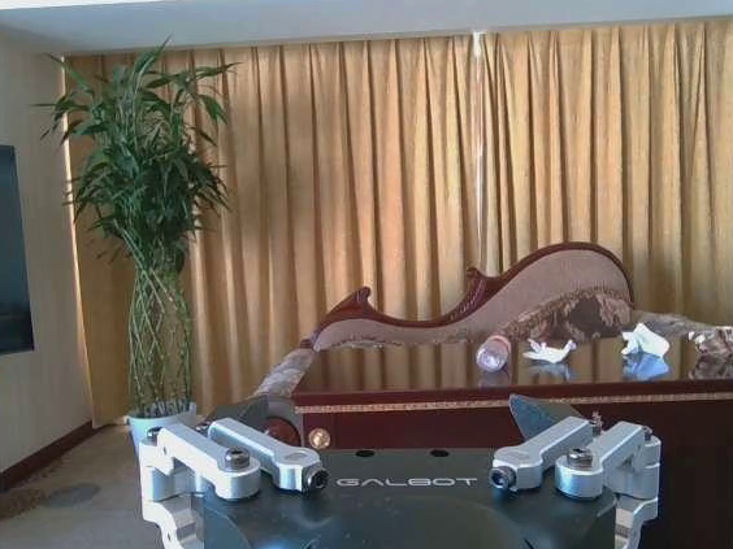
Input: What is the depth separation between the bottle seen at 493,351 and the point at 504,231, the farther of the two?
A. 0.5 meters B. 2.0 meters C. 1.0 meters D. 4.1 meters
Output: B.
Input: Tell me the distance between the camera and the point at 112,345.
A. 1.6 meters B. 0.8 meters C. 3.2 meters
Output: C.
Input: Tell me how far into the scene the table seen at 447,423 sits, measured from the camera.
A. 9.6 meters B. 4.6 meters C. 2.2 meters D. 1.0 meters
Output: D.
Input: Kindly provide the distance between the bottle seen at 493,351 and the table seen at 447,423.
A. 0.2 meters B. 0.1 meters
Output: A.
